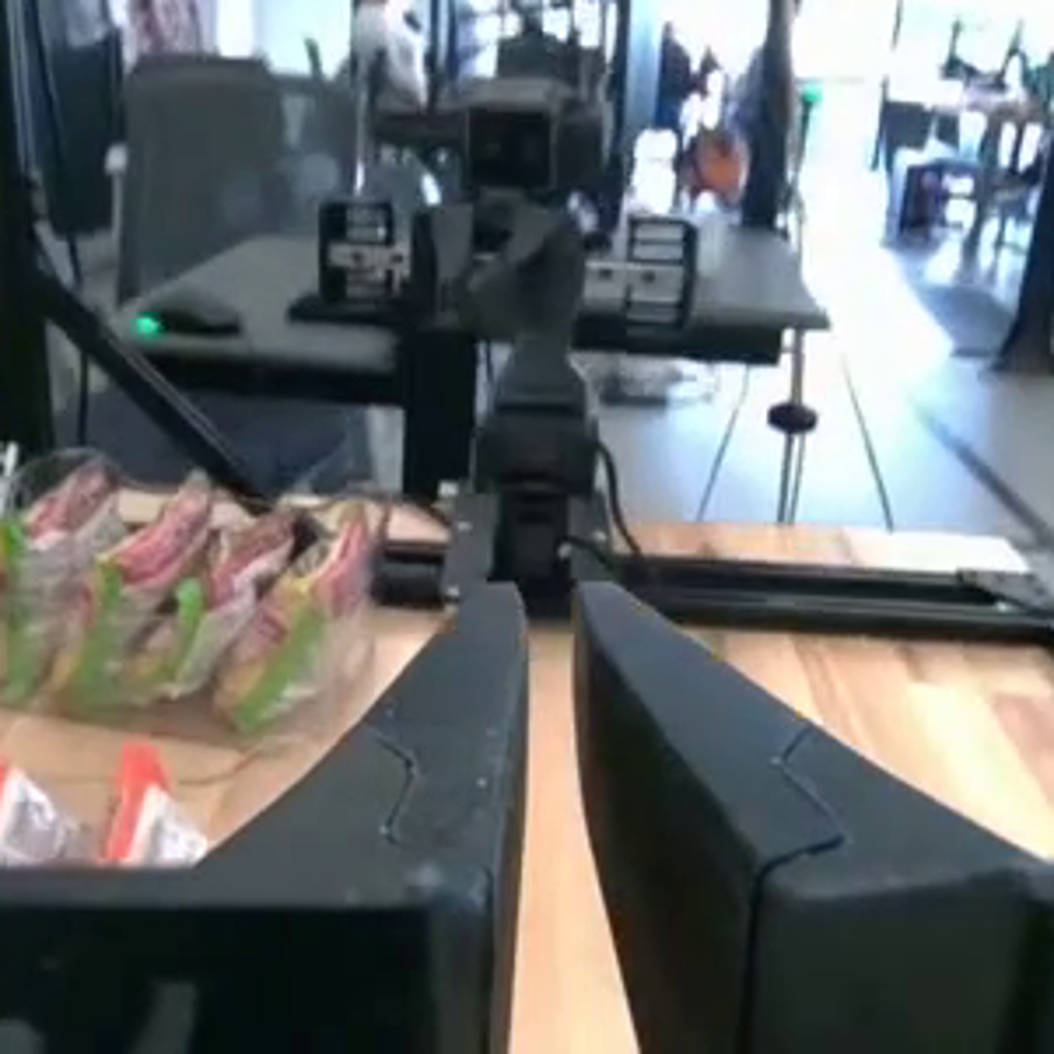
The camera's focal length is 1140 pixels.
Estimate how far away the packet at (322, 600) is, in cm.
69.7
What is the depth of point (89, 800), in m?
0.60
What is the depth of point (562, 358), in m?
0.77
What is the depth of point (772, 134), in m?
1.46
